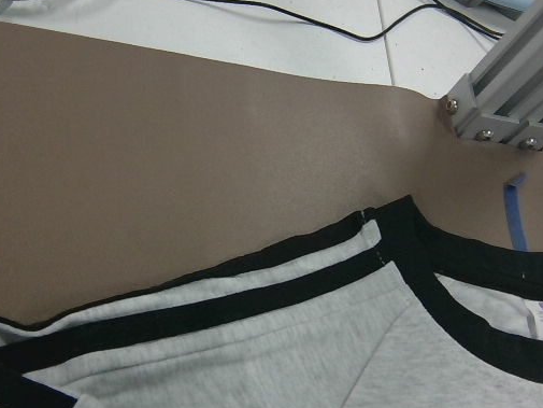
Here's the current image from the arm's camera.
Is the distance from the camera to the surface at column 297, row 362 smaller than the distance from the camera to the surface at column 43, row 60? yes
What distance separates the surface at column 217, row 317 from the camera? Tell me briefly. Roughly 21.3 centimetres.
Are the camera and the surface at column 214, row 349 less than 9.7 centimetres apart? no
Camera-to-surface at column 20, row 140 range? Tell me briefly. 23.0 centimetres, roughly.
farther from camera: the surface at column 410, row 71 or the surface at column 529, row 73? Answer in a sentence. The more distant is the surface at column 410, row 71.
how far away is the surface at column 43, row 60 from the surface at column 217, row 317
Tell me briefly. Around 15.7 centimetres.
